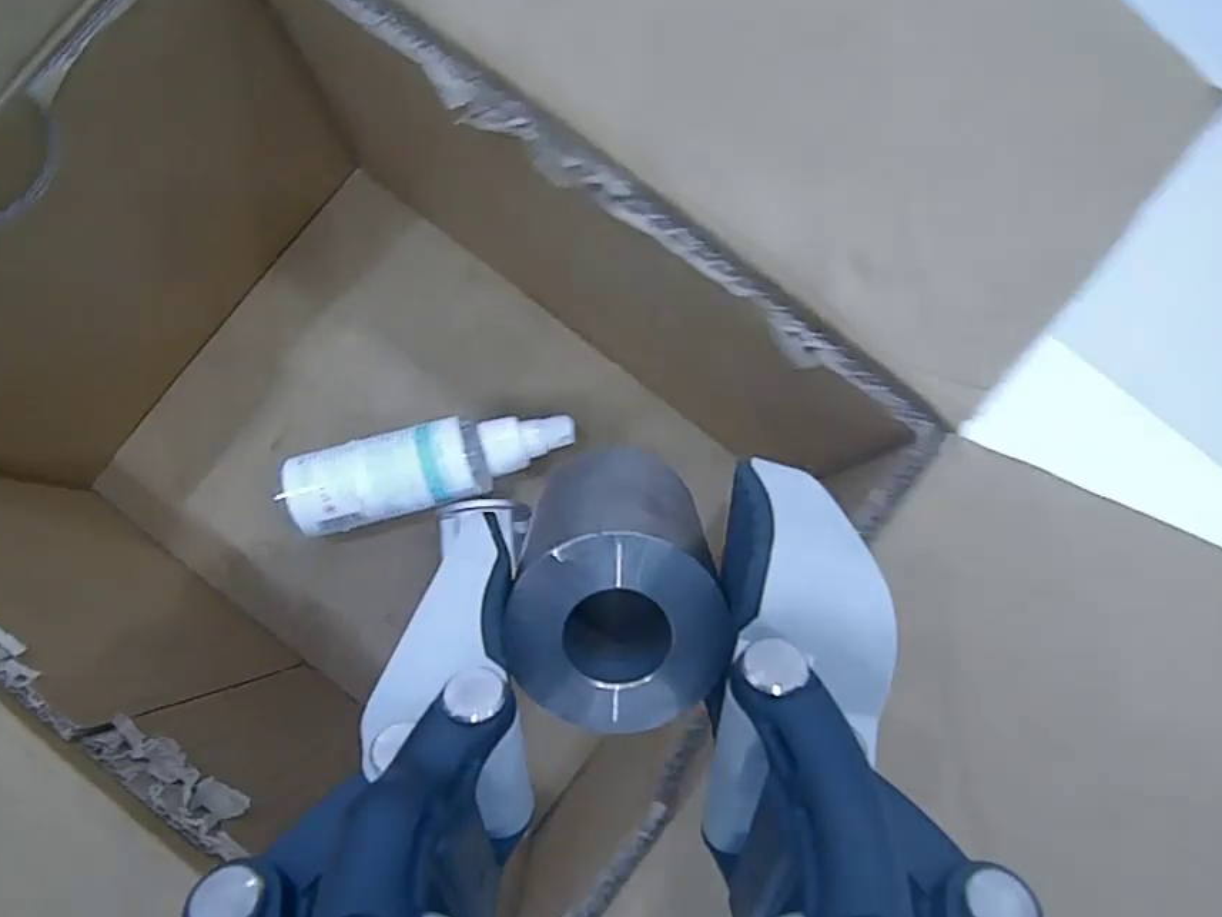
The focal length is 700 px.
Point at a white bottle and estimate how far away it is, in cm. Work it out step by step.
Position in the image: (422, 462)
Edge pixels: (281, 503), (575, 428)
Size in pixels = √((575 - 281)² + (503 - 428)²) = 303 px
Real size ≈ 13.6 cm
Distance = focal length · real size / size in pixels = 700 · 13.6 / 303 = 31.4 cm
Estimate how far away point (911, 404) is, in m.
0.21
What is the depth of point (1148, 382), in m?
1.06
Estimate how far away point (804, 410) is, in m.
0.25
